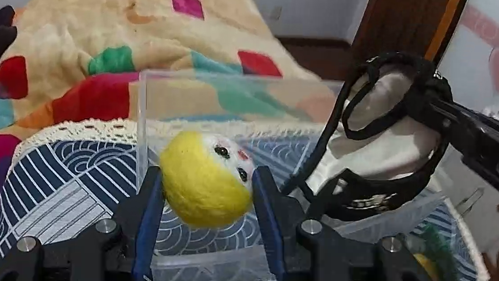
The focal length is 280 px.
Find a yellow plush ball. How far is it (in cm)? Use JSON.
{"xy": [205, 180], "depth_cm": 10.8}
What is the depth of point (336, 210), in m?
0.145
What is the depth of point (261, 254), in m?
0.117
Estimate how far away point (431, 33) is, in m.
1.372
